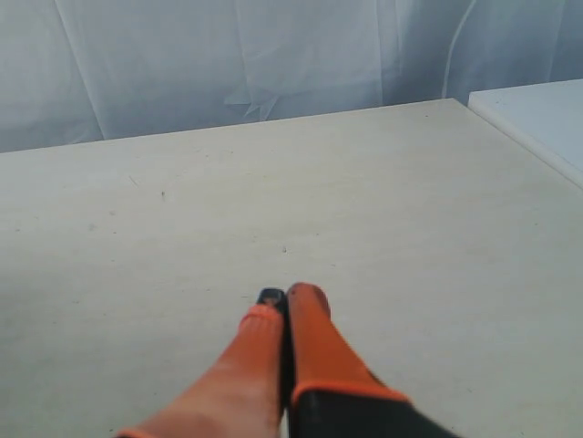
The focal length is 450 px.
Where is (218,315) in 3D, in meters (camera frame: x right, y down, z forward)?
(-0.058, 0.093, 0.362)

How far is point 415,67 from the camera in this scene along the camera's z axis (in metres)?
0.744

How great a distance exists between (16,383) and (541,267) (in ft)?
1.370

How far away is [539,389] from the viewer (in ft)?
0.954

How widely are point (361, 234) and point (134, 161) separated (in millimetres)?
335

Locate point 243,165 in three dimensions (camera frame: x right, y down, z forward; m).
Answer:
(-0.059, -0.044, 0.572)

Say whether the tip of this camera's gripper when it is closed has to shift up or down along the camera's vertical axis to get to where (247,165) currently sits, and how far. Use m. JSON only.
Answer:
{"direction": "up", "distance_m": 0.076}

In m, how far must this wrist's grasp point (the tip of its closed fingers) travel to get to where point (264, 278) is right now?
0.277

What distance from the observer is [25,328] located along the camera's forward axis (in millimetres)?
366

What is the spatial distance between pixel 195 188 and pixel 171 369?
25.0 centimetres

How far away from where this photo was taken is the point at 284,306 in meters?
0.102

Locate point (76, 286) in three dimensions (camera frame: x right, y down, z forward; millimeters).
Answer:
(-190, 77, 403)

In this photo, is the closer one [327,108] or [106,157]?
[106,157]

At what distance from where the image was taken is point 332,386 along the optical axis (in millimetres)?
72

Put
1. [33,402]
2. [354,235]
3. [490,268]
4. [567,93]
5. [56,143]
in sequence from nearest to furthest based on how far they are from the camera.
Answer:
[33,402]
[490,268]
[354,235]
[567,93]
[56,143]

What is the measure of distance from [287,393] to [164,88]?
68.4 centimetres

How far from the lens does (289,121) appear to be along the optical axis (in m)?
0.676

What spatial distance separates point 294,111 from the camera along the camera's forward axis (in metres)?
0.760

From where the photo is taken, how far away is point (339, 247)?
422 mm

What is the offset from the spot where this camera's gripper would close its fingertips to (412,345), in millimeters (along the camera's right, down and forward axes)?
(89, 73, 206)

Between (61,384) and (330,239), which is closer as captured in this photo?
(61,384)

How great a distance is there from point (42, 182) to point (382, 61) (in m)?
0.528

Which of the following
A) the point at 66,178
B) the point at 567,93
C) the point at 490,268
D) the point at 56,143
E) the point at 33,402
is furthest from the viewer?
the point at 56,143

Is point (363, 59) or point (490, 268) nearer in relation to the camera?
point (490, 268)

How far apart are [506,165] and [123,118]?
57.3cm

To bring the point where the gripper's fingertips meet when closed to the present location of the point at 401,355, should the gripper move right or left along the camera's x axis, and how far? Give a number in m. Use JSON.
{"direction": "right", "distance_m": 0.079}

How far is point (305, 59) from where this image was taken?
71.4 centimetres
